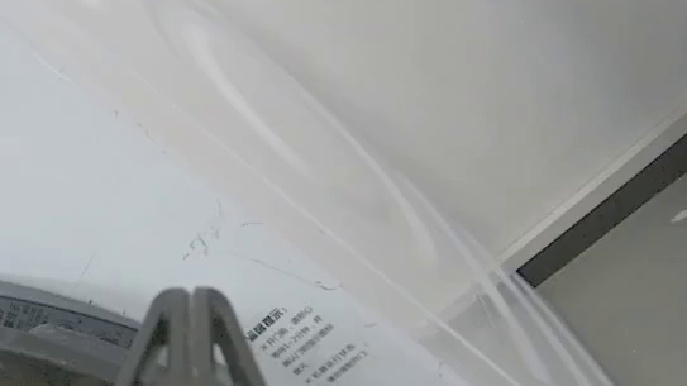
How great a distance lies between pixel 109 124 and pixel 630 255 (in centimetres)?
75.9

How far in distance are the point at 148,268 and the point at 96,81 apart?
0.249ft

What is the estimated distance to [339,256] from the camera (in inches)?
11.05

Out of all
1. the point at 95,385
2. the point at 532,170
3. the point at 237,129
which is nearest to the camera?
the point at 95,385

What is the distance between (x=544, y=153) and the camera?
2.707 feet

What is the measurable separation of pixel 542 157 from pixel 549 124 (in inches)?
1.56

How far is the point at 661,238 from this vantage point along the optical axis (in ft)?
2.71

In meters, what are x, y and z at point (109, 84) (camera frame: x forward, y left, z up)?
(0.220, 0.084, 0.041)

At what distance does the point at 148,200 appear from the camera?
0.754 feet

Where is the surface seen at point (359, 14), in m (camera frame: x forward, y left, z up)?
(0.719, -0.013, 0.189)

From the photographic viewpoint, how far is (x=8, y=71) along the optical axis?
0.667ft

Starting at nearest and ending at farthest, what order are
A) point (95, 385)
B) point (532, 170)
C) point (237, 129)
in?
point (95, 385), point (237, 129), point (532, 170)

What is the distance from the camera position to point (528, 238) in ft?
2.83

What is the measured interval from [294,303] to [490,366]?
0.14m

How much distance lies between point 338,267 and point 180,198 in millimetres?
77

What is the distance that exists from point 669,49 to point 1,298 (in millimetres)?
769

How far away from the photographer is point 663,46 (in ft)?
2.61

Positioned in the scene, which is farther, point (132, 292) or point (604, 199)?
point (604, 199)

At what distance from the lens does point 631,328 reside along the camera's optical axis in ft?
2.52

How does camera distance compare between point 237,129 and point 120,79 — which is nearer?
point 120,79

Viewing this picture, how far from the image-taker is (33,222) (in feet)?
0.74

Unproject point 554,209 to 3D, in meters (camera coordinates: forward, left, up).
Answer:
(0.859, -0.252, -0.024)

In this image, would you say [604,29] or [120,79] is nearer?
[120,79]
